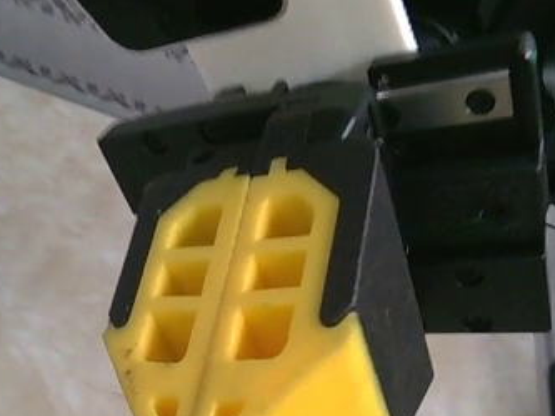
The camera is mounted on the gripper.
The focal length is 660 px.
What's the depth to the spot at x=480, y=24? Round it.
Depth: 0.21 m.

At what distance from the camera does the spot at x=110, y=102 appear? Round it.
Around 0.78 m.

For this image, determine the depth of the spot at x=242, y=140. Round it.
The camera is 0.15 m from the spot at x=242, y=140.

